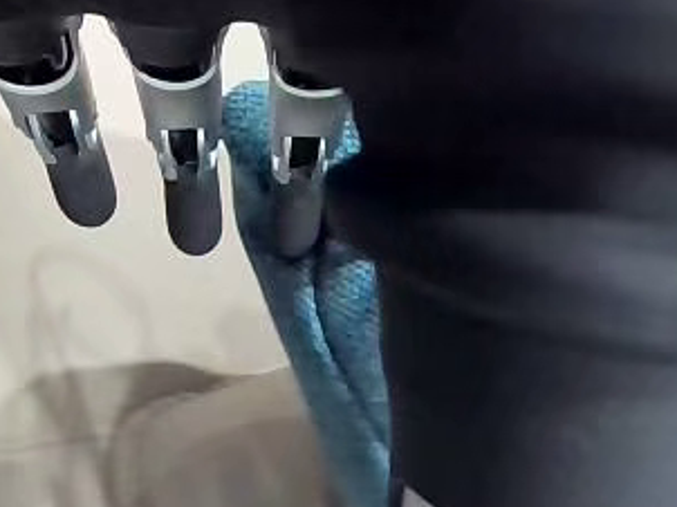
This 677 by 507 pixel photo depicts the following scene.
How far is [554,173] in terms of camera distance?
55 millimetres

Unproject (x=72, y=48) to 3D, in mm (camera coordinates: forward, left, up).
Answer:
(124, 46, 35)

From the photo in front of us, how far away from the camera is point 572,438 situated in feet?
0.200

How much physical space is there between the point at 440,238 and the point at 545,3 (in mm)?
19

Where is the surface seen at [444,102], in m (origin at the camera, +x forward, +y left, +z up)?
(0.057, -0.009, 0.012)

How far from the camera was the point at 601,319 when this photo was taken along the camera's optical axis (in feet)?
0.185

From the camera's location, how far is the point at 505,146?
0.184 ft

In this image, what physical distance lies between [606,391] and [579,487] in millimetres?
10

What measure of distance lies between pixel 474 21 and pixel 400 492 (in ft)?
0.169

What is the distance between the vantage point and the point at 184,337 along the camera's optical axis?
287 millimetres

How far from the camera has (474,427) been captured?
6.4cm

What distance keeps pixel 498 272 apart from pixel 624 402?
1.6 cm

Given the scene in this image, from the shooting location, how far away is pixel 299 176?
15.1 cm

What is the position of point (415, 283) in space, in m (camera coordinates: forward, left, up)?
(0.064, -0.007, -0.003)

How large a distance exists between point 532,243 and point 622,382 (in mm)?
15

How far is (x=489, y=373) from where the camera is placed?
62 mm

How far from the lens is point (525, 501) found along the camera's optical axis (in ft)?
0.208

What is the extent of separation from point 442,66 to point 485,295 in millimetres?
19
